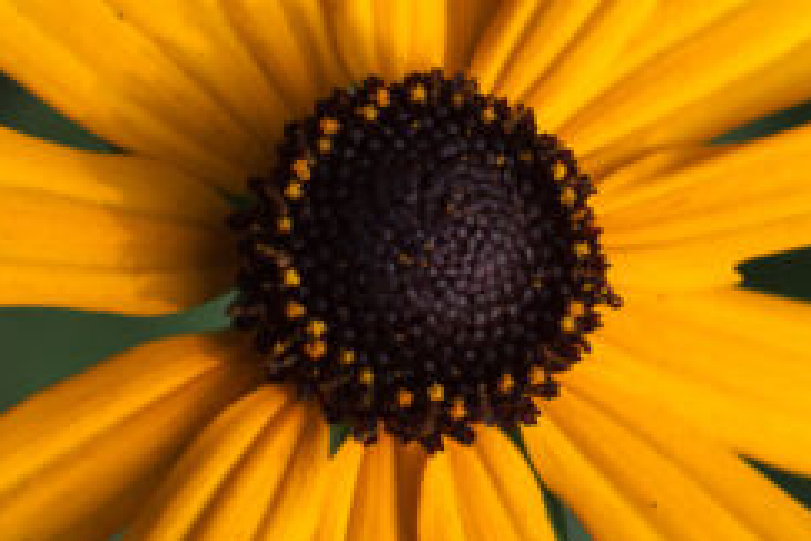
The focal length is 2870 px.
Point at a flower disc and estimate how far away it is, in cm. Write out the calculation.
Pixel: (422, 258)
Edge pixels: (251, 182), (585, 342)
Apparent size = √((585 − 251)² + (342 − 182)²) = 370 px
Physical size ≈ 1.5 cm
Distance from the camera = focal length × physical size ÷ apparent size = 2870 × 1.5 ÷ 370 = 11.6 cm
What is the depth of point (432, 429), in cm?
11.6
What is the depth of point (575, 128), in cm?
12.2
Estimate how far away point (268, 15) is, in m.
0.12
